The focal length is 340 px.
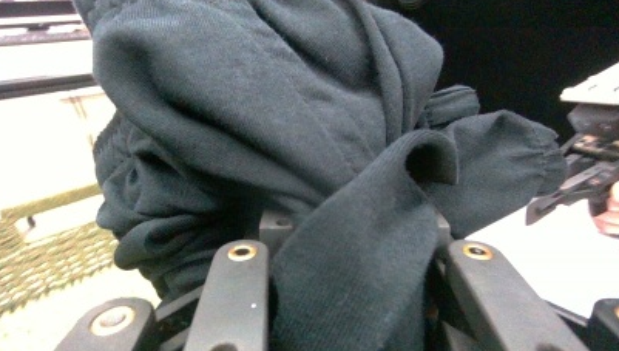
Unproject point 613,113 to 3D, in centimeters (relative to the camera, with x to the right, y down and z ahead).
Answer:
(25.7, -5.2, 28.2)

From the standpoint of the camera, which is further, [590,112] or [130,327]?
[590,112]

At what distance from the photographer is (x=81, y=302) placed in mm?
352

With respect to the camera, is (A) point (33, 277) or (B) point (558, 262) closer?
(A) point (33, 277)

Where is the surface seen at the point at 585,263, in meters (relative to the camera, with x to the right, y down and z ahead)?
(0.348, 0.111, 0.418)

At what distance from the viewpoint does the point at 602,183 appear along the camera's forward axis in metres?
0.281

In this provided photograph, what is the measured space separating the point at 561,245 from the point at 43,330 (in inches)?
24.16

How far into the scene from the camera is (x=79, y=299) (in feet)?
1.168

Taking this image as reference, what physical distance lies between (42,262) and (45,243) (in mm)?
22

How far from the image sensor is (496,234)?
0.463m

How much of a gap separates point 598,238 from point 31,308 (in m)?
0.699

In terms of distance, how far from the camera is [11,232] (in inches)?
12.92

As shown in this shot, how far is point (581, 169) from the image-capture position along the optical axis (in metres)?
0.302

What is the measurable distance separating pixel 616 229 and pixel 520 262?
0.407 ft

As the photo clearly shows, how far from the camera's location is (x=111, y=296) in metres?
0.360

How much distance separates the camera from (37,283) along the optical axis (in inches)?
14.06

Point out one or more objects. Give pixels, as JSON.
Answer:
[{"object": "garment", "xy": [290, 146]}]
